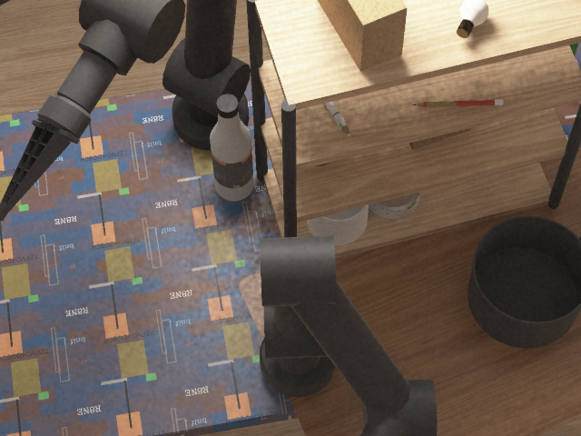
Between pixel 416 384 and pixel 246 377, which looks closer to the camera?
pixel 416 384

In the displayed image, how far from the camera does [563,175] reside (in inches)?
79.03

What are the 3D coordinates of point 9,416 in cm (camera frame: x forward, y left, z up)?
(194.8, 39.8, -28.1)

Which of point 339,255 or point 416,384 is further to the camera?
point 339,255

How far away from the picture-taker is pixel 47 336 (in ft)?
6.58

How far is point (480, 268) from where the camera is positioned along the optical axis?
204.6 centimetres

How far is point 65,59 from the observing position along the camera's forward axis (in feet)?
10.14

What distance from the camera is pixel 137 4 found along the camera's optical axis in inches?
65.88

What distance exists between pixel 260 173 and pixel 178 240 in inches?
6.38

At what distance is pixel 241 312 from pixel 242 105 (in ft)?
1.11

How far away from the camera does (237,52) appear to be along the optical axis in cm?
309.8

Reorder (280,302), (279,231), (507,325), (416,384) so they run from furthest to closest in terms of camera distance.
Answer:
(279,231) > (507,325) > (416,384) > (280,302)

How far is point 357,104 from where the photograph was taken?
182.3 cm

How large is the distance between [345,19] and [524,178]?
1.888ft

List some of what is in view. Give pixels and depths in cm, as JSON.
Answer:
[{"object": "pot", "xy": [526, 282], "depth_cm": 203.5}, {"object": "bulb", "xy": [471, 16], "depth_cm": 167.3}]

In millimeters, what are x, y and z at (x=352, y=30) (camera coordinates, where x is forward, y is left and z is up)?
(1632, -74, 223)

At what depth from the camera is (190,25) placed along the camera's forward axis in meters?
1.96

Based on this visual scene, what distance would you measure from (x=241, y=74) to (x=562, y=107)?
0.53 m
